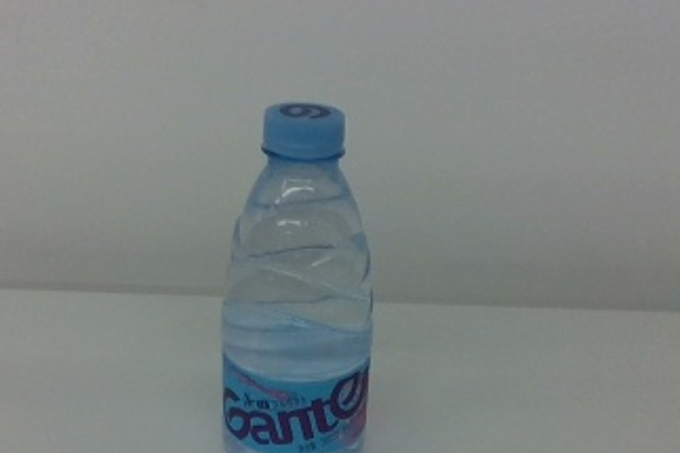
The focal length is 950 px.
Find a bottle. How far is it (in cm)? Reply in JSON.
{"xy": [295, 296], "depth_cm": 38.8}
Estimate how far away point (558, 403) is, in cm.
52.5
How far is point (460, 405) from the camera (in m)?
0.515
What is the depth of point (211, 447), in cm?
46.6
